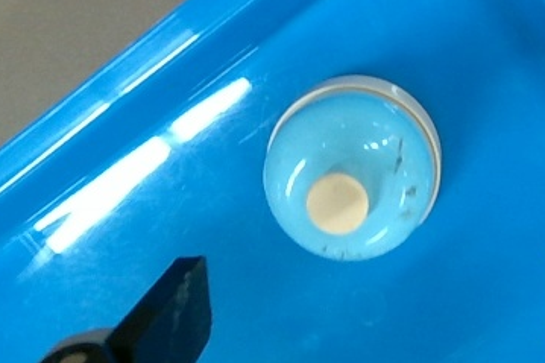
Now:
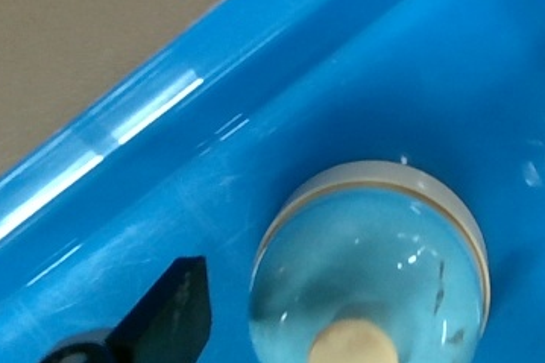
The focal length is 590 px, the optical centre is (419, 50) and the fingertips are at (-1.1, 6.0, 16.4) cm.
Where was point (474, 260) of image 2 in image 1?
[427, 143]
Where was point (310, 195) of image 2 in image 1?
[309, 97]
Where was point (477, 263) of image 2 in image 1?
[429, 146]
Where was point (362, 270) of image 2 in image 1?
[346, 144]
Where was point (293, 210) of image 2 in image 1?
[297, 107]
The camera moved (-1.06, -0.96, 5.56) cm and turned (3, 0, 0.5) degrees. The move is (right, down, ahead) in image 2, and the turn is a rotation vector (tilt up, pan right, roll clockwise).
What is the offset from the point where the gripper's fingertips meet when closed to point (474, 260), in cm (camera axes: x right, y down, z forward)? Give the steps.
In image 1: (427, 143)
Lens distortion: small
Without the rotation = (427, 143) rotated by (-3, 0, -0.5) degrees = (428, 175)
Shift in y = 175 - 260 = -85 px
Pixels from centre = 175 - 50 = 125 px
Depth = (focal length × move down - pixels from centre × move ahead) / shift = (590 × (-0.96) - 125 × 5.56) / (-85) = (-566.4 - 695) / (-85) = -1261.4 / (-85) = 14.8 cm
Right of the camera = (x - centre x) × depth / focal length = (474 - 419) × 14.8 / 590 = 1.4 cm
Down from the camera = (y - centre y) × depth / focal length = (260 - 50) × 14.8 / 590 = 5.3 cm
Offset = (right, down, depth) - fingertips = (1.4, 5.3, 14.8) - (-1.1, 6.0, 16.4) = (2.5, -0.7, -1.6) cm
Between the fingers? maybe
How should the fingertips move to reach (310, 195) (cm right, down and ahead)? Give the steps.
In image 1: (309, 97)
Lens distortion: small
Without the rotation = (309, 97) rotated by (-3, 0, -0.5) degrees = (309, 129)
Shift in y = 129 - 195 = -66 px
Pixels from centre = 129 - 50 = 79 px
Depth = (focal length × move down - pixels from centre × move ahead) / shift = (590 × (-0.96) - 79 × 5.56) / (-66) = (-566.4 - 439.24) / (-66) = -1005.64 / (-66) = 15.2 cm
Right of the camera = (x - centre x) × depth / focal length = (310 - 419) × 15.2 / 590 = -2.8 cm
Down from the camera = (y - centre y) × depth / focal length = (195 - 50) × 15.2 / 590 = 3.7 cm
Offset = (right, down, depth) - fingertips = (-2.8, 3.7, 15.2) - (-1.1, 6.0, 16.4) = (-1.7, -2.3, -1.2) cm
Between the fingers? no
